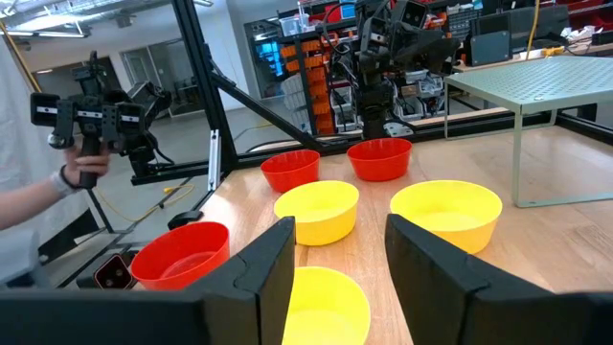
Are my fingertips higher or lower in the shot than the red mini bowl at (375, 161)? lower
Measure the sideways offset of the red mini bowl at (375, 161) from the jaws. 10.4 centimeters to the right
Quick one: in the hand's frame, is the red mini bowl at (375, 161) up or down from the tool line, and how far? 10.9 centimeters down
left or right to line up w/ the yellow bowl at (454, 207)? right
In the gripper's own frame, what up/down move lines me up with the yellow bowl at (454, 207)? 12.7 centimeters down
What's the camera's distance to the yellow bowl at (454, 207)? 40.4 centimeters
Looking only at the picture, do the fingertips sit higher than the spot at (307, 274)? yes
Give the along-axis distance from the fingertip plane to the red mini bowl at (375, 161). 40.5 centimeters
